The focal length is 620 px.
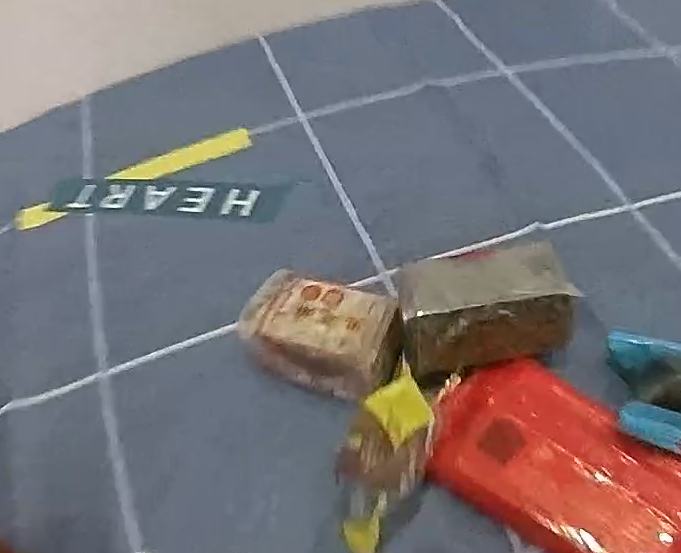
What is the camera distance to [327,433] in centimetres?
21.4

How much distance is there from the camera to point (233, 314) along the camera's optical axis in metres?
0.26

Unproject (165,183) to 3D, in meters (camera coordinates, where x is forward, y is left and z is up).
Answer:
(0.317, 0.092, 0.051)

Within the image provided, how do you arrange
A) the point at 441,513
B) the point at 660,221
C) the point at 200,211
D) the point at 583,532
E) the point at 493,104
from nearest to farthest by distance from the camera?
the point at 583,532 → the point at 441,513 → the point at 660,221 → the point at 200,211 → the point at 493,104

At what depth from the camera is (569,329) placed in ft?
0.69

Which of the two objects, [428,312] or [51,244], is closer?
[428,312]

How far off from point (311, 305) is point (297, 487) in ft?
0.21

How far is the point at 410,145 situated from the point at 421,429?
17.4 centimetres

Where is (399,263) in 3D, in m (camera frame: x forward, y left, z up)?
(0.260, -0.025, 0.006)

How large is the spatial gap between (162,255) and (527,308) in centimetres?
16.9

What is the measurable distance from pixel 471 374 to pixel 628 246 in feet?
0.34

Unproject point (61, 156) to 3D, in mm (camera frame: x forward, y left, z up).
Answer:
(352, 172, 80)

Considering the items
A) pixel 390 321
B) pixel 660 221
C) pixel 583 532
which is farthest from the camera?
pixel 660 221

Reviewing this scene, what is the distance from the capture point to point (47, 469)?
8.62 inches

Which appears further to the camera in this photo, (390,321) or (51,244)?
(51,244)

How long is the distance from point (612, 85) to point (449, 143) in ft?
0.39

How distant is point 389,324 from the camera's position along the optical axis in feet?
0.70

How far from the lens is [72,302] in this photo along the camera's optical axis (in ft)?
0.90

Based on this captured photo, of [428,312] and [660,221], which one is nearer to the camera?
[428,312]

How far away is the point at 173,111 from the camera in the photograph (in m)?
0.36

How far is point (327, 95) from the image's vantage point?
1.139ft

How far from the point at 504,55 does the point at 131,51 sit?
0.24 metres

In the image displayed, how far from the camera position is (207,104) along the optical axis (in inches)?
14.14
